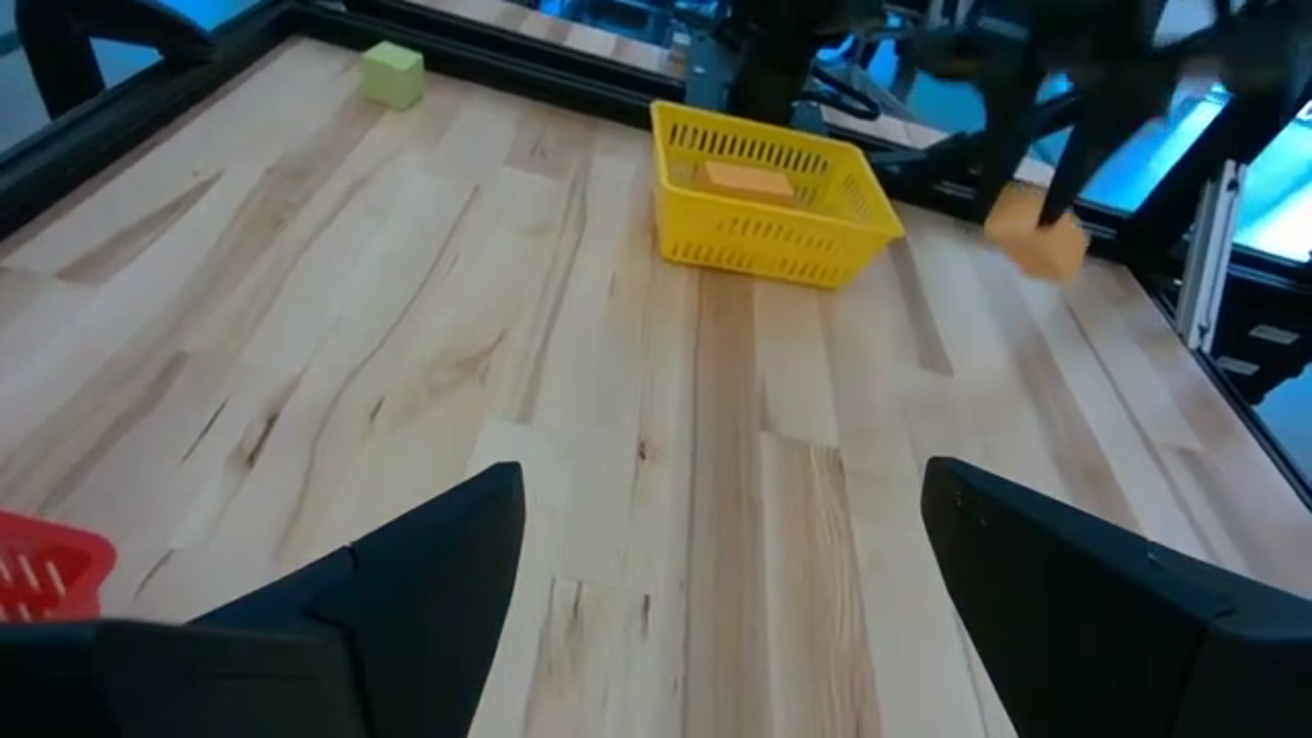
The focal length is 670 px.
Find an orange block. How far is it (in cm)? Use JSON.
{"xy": [1050, 242], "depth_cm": 37.6}
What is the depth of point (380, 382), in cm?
29.5
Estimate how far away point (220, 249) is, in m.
0.325
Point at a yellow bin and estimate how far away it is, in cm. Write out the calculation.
Position in the image: (775, 216)
Endpoints: (654, 178), (899, 220)
Span in the image = sqrt((899 - 654)^2 + (220 - 178)^2) = 249 px
True span: about 15.5 cm
Depth = focal length * true span / span in the image = 670 * 15.5 / 249 = 41.7 cm
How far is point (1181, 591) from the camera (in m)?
0.063
